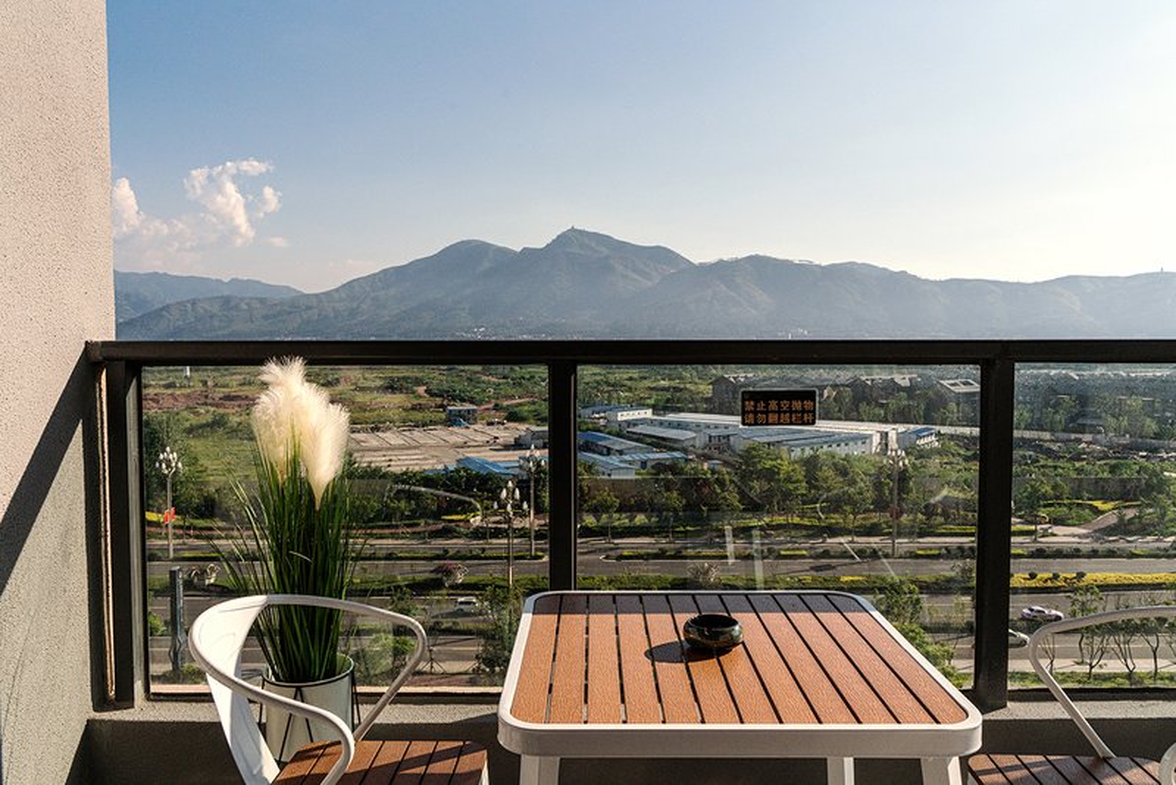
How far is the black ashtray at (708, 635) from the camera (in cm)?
188.4
